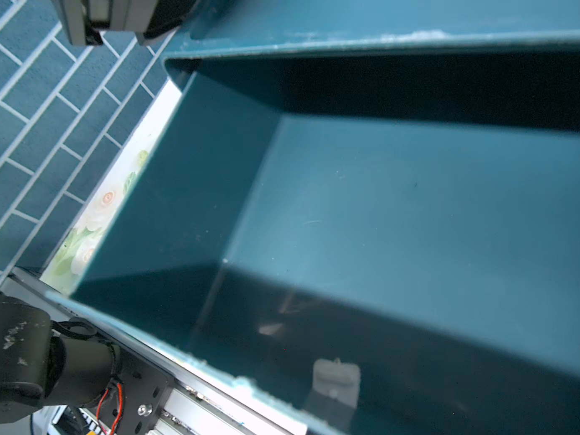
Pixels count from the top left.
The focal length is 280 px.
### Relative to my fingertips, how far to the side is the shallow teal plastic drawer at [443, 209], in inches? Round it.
Measured sideways from the fingers, the position of the shallow teal plastic drawer at [443, 209] is 2 in right.

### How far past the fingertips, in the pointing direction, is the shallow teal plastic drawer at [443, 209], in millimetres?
The approach depth from the fingertips to the shallow teal plastic drawer at [443, 209] is about 53 mm.

